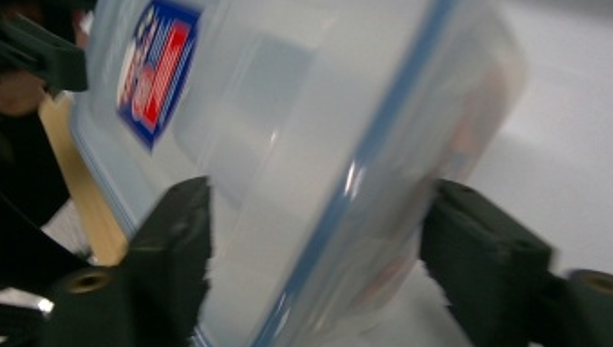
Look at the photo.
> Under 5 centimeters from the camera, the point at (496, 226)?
nope
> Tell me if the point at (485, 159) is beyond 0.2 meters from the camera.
nope
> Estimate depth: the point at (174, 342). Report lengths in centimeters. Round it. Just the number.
7
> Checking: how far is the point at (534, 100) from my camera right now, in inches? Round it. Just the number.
6
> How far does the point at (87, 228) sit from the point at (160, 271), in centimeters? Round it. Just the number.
27
